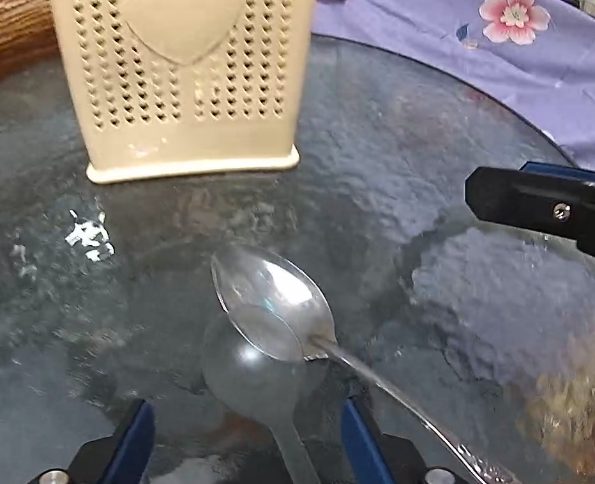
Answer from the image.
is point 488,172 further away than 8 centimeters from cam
yes
